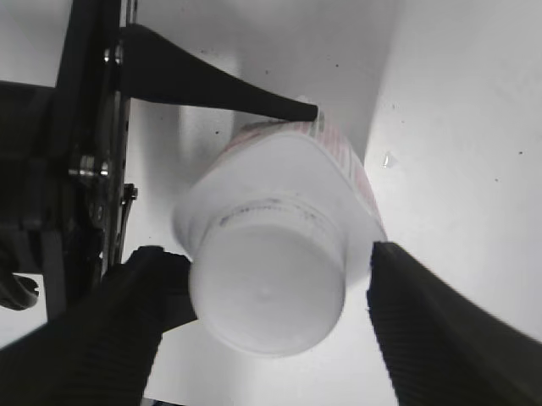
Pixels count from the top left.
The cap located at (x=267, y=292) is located 16 mm from the end effector's fingertips.
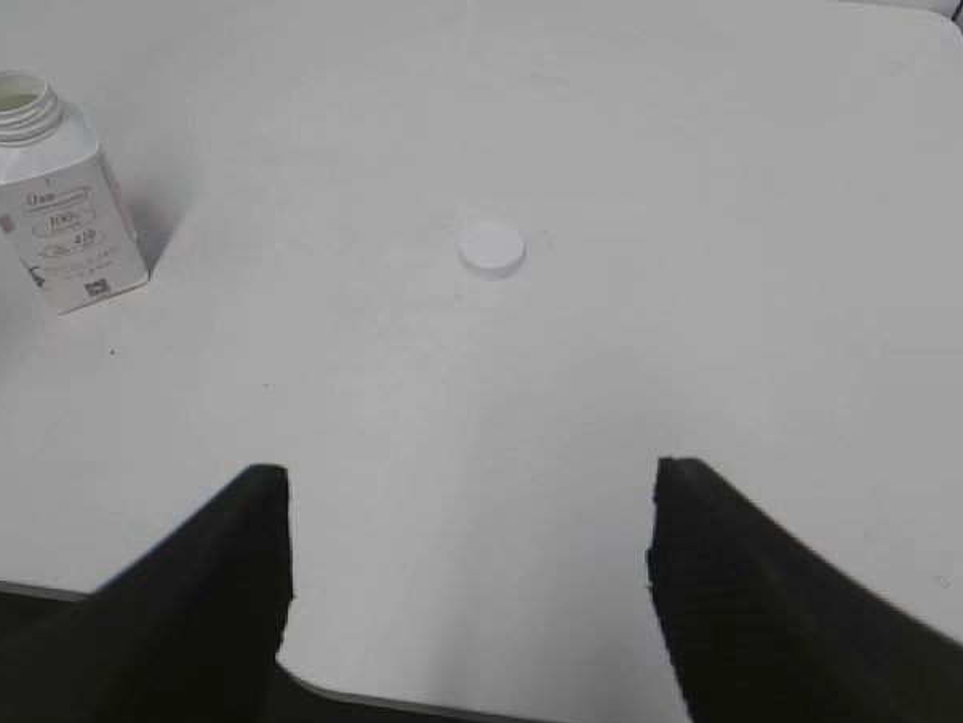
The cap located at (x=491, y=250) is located 353 mm from the end effector's fingertips.
